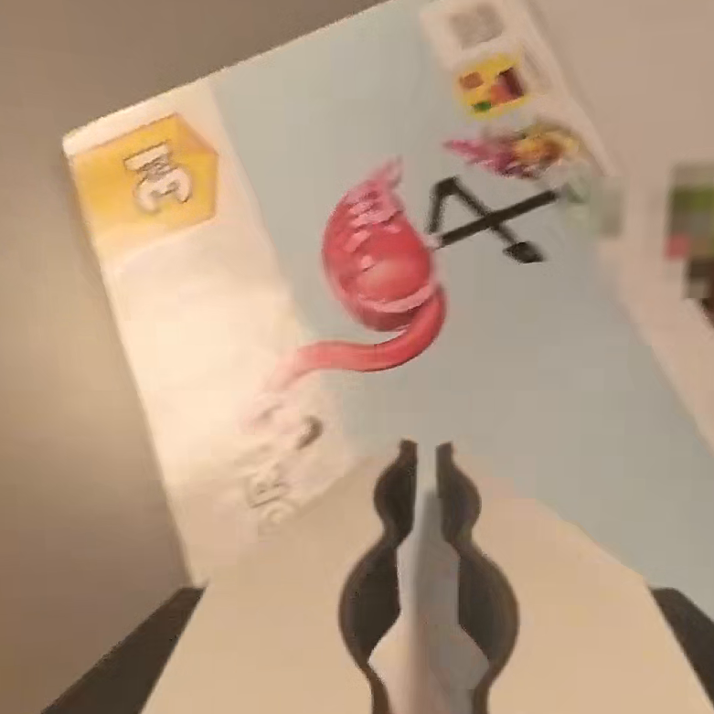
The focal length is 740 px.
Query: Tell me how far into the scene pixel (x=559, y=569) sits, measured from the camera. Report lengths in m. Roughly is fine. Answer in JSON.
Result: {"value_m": 0.09}
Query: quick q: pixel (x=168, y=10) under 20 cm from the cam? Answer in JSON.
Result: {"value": false}
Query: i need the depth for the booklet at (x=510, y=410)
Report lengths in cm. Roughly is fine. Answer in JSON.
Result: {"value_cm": 16}
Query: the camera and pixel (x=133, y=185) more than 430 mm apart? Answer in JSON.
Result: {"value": false}
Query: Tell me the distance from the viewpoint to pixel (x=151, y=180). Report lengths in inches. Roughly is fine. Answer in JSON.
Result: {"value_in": 9}
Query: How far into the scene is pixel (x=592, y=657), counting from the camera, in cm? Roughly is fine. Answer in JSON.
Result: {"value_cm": 8}
